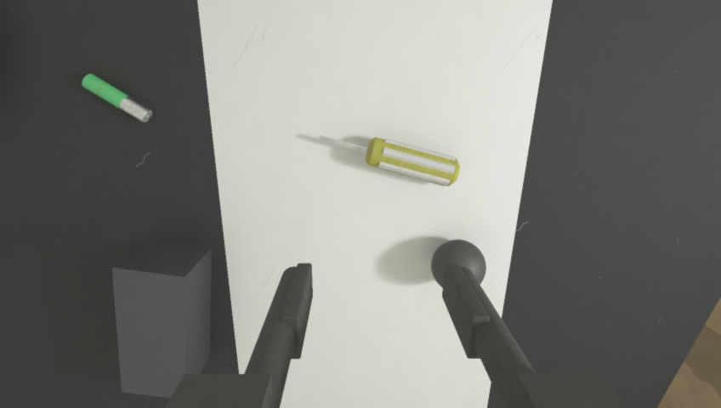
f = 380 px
Guess how far the screwdriver seen at (x=406, y=160) is from the lens. Tell me briefly.
25.3 cm, roughly.

What depth would a depth sensor at the camera report for the ball seen at (x=460, y=256)? Tell me briefly.
The camera is 26.2 cm from the ball seen at (x=460, y=256).

Guess how far the block seen at (x=162, y=315) is from the lens. Tell me briefly.
It's 26.6 cm away.

Point (x=332, y=216) — depth? Tell me briefly.
Its depth is about 28.9 cm.

does the battery seen at (x=116, y=98) sit further than 10 cm away from the lens
Write 1 for yes and 0 for no.
1

What's the camera's distance to point (x=559, y=172)? Tell me briefly.
The camera is 27.6 cm from point (x=559, y=172).

Need depth of point (x=570, y=151) from the camera. Tell me briefly.
Its depth is about 27.1 cm.

